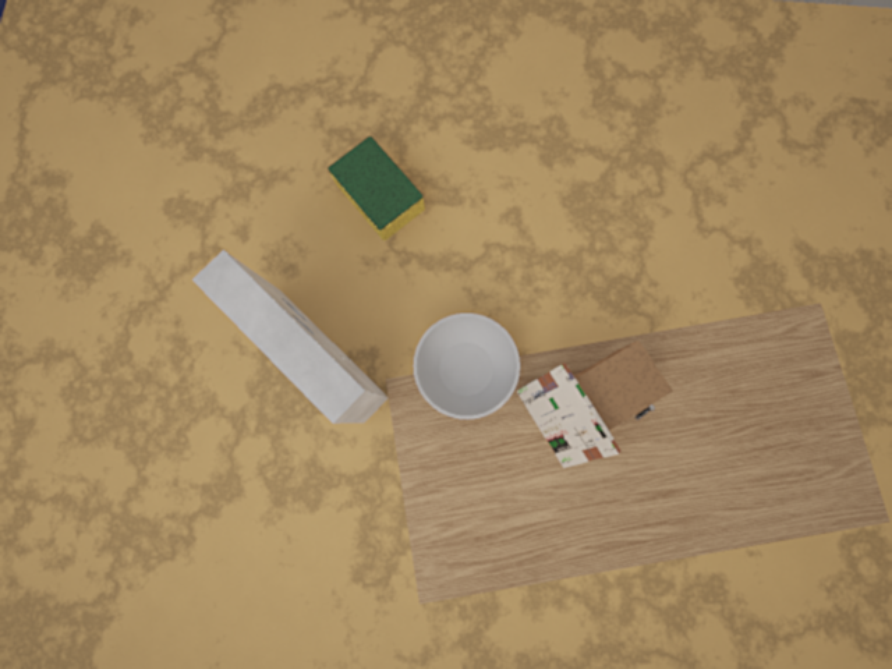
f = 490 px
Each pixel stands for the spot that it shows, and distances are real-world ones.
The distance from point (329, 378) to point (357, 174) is 266 mm.
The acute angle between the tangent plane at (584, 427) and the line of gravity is 26°.
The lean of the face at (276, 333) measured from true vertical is 90°.
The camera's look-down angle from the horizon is 80°.
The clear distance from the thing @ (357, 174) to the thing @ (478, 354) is 128 mm.
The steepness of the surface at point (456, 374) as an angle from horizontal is 0°.
